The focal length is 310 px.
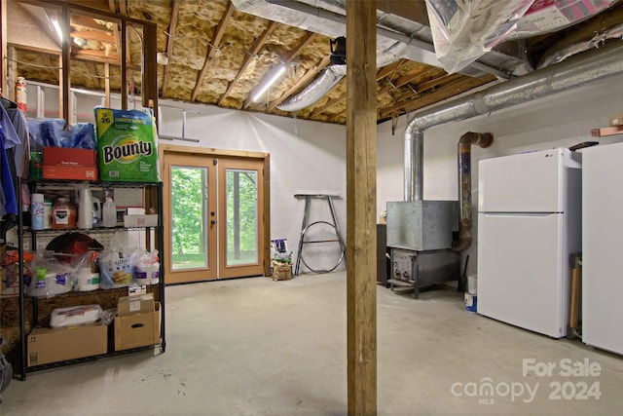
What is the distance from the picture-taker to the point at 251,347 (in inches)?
103

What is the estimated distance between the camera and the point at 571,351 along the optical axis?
99.6 inches

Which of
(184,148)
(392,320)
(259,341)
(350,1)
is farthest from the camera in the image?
(184,148)

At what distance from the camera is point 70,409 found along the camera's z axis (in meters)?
1.79

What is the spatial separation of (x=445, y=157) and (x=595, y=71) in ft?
7.00

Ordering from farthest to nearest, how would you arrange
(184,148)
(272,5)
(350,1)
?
1. (184,148)
2. (272,5)
3. (350,1)

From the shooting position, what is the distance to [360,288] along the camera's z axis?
1.65 metres

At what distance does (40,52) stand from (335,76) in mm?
2984

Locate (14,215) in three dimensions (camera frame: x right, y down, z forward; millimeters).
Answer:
(-1896, 50, 1995)

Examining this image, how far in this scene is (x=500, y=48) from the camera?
2.98m

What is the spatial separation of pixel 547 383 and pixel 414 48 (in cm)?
273

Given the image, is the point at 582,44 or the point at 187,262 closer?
the point at 582,44

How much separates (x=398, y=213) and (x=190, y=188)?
10.5 ft

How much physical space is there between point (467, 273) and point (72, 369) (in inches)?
176

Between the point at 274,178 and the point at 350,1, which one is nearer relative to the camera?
the point at 350,1

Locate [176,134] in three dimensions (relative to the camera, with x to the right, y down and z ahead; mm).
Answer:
(-2060, -1116, 4781)

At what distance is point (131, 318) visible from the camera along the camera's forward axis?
96.4 inches

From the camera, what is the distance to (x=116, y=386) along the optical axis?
2.03 metres

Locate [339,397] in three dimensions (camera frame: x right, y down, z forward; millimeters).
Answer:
(170, 1156, 1916)

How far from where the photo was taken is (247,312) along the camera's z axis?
3.50m

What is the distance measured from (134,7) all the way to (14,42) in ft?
4.03

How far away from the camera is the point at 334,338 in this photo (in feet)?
9.12

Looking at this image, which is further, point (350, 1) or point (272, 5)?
point (272, 5)
